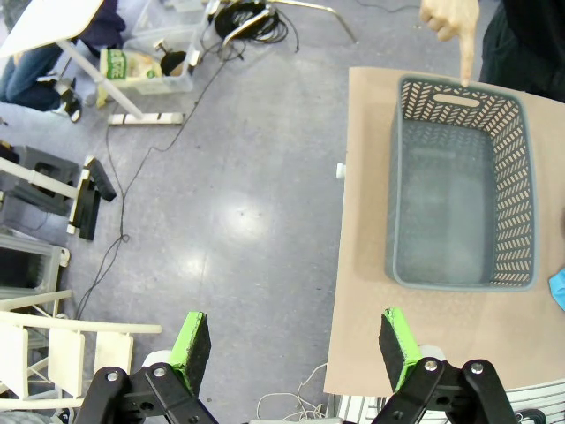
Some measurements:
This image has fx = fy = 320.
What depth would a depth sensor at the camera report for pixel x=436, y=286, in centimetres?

35.7 cm.

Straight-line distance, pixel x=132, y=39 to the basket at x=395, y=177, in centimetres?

191.6 cm.

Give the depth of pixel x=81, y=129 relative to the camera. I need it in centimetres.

174.2 cm.

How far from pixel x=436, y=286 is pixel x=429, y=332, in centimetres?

15.7 cm.

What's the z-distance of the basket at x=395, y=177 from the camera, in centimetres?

42.2 cm.

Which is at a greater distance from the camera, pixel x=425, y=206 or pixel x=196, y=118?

Pixel x=196, y=118.

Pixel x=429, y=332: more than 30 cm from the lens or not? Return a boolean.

True

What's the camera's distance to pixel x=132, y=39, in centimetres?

163.1 cm.

